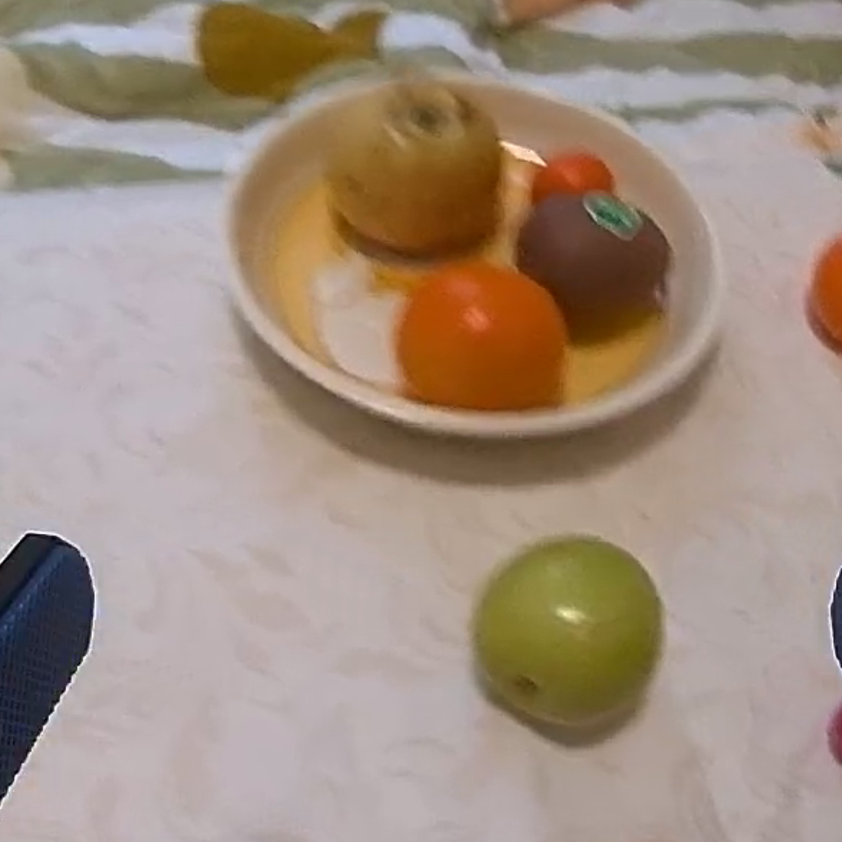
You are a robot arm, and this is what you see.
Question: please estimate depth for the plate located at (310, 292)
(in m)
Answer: Approximately 0.343 m

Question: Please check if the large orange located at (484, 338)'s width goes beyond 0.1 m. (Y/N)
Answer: N

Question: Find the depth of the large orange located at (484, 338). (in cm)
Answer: Approximately 28.0 cm

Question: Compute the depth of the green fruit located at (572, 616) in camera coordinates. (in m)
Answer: Approximately 0.219 m

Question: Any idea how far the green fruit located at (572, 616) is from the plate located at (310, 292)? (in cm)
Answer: Approximately 17.4 cm

